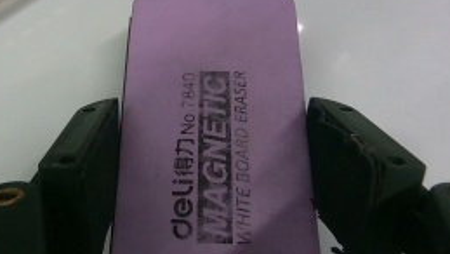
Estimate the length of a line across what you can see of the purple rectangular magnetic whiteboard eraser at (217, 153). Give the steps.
Actual size ≈ 4.4 cm
Edge pixels: (120, 153), (308, 153)
Size in pixels = 308 - 120 = 188 px
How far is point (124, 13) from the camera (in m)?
0.153
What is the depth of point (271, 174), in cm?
8.6
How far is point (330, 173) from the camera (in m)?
0.079
